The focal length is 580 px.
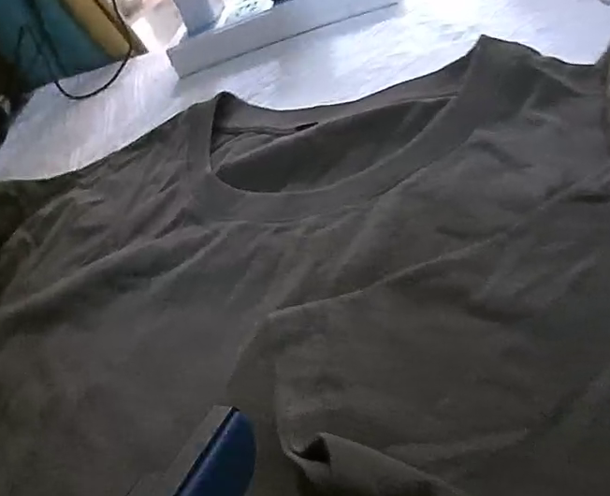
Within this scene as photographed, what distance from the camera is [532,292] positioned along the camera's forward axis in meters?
0.167

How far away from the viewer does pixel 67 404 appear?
0.231 m

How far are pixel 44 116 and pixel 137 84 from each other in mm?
135

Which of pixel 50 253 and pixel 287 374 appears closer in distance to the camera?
pixel 287 374

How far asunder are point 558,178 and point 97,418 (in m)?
0.203

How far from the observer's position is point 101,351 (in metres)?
0.244

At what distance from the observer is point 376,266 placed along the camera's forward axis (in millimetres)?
207

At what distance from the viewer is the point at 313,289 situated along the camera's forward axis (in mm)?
212

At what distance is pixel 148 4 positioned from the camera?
1097 millimetres

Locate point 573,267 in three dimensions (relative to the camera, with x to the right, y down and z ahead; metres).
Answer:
(0.082, 0.006, 0.164)

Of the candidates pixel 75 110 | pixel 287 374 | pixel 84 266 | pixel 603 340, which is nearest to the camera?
pixel 603 340

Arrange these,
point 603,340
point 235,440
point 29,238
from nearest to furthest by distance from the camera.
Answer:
point 235,440 → point 603,340 → point 29,238

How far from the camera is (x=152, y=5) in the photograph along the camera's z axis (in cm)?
110.9

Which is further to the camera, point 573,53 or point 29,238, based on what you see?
point 29,238

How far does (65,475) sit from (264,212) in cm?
14.3

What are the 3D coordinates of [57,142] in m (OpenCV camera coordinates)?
(-0.223, -0.089, 0.469)

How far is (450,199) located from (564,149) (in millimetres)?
50

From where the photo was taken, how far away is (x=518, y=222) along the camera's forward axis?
0.620ft

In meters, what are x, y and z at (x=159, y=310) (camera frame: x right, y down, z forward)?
(-0.064, 0.026, 0.245)

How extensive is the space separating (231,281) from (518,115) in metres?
0.142

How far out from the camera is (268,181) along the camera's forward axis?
0.275m

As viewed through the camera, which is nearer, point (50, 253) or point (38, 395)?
point (38, 395)

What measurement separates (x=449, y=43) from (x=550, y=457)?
261mm
